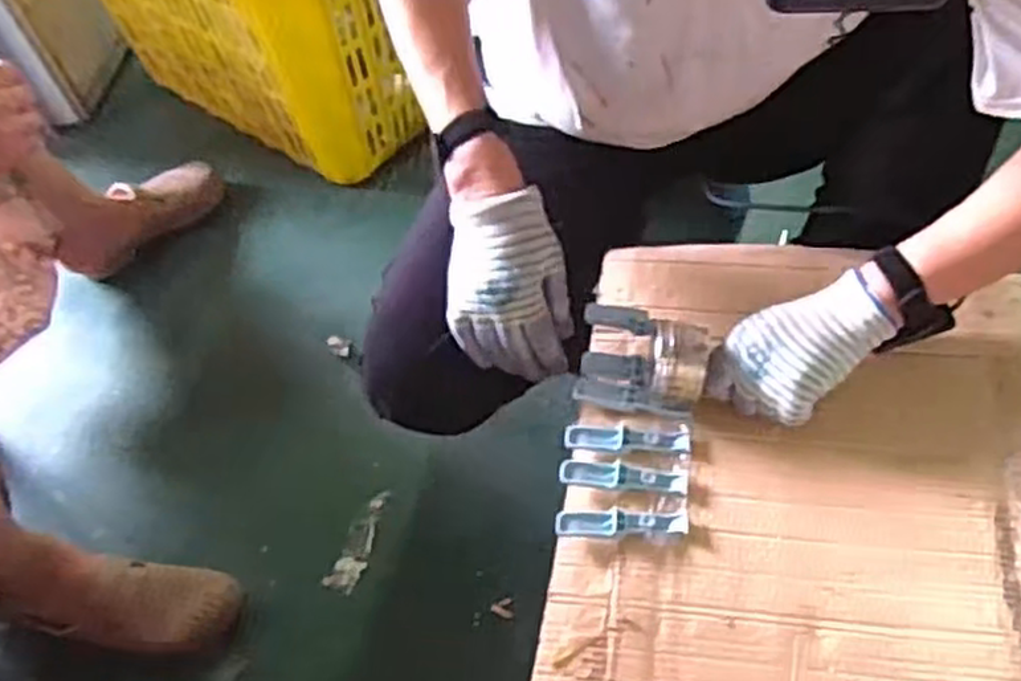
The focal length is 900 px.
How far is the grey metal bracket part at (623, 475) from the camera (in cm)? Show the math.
Edges: (558, 471), (689, 481)
Actual span ≈ 10.0 cm
Span in pixels = sqrt((689 - 558)^2 + (481 - 471)^2) = 131 px
Distance from the camera = focal length * actual span / span in pixels = 900 * 10.0 / 131 = 68.7 cm
